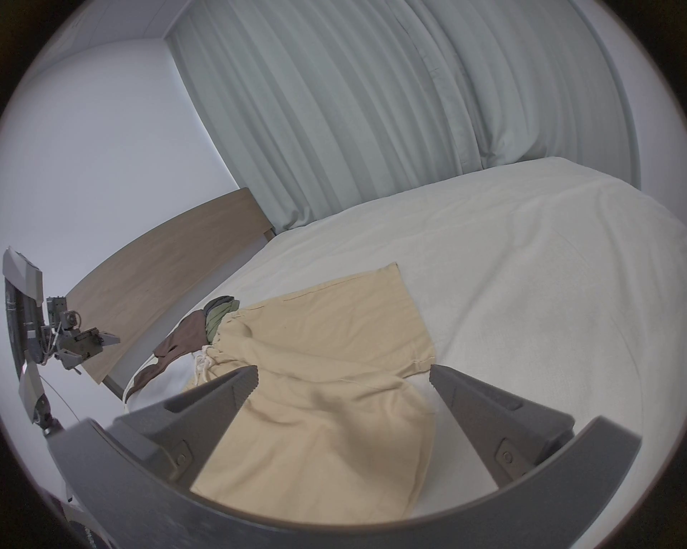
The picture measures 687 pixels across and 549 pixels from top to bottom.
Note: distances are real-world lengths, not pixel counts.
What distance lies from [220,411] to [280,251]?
0.92 meters

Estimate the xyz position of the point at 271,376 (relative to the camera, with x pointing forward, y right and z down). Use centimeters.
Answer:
(21.7, -9.5, 13.4)

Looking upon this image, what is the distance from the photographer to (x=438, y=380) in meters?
0.08

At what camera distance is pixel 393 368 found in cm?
17.4

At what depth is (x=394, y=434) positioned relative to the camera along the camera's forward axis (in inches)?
5.14

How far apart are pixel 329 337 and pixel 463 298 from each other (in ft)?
0.65

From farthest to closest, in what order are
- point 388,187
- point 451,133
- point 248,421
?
point 388,187 → point 451,133 → point 248,421

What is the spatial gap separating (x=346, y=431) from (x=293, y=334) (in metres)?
0.19

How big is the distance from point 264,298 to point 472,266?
511 mm

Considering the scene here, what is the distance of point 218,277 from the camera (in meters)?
1.01

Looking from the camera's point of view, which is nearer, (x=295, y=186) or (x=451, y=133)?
(x=451, y=133)

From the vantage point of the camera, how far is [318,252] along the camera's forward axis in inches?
25.49

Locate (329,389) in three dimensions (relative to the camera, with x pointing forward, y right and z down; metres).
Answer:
(0.185, -0.015, 0.126)

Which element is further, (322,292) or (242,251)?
(242,251)

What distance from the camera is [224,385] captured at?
2.39 inches

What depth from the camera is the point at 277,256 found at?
2.826 feet

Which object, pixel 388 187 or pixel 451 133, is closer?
pixel 451 133

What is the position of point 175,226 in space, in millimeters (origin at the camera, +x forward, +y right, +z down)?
(823, -963, -280)

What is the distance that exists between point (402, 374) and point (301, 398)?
0.391 ft

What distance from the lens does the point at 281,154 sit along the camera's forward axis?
108.1 cm

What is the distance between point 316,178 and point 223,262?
2.671ft

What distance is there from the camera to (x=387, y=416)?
146 mm

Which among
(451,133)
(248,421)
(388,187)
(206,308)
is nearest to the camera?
(248,421)
